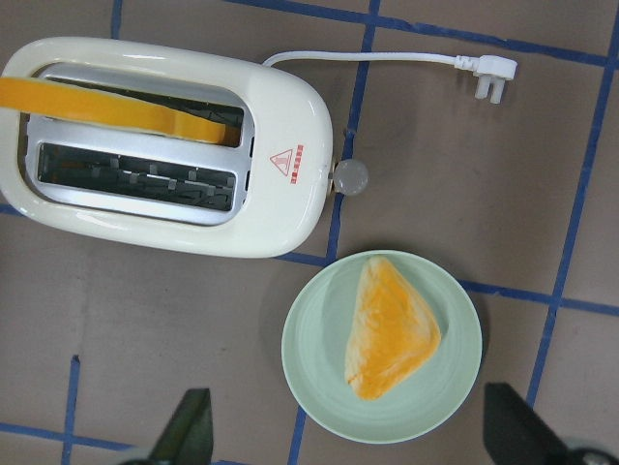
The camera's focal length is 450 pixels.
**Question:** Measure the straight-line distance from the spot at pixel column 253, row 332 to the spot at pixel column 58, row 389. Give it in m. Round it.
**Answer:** 0.22 m

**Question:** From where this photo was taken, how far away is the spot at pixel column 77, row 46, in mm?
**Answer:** 280 mm

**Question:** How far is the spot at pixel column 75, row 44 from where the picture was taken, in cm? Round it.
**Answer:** 28 cm

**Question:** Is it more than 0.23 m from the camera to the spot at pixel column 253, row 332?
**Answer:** Yes

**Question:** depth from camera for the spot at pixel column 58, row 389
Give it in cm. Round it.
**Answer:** 48 cm

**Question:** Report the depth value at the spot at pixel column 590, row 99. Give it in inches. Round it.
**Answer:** 17 in

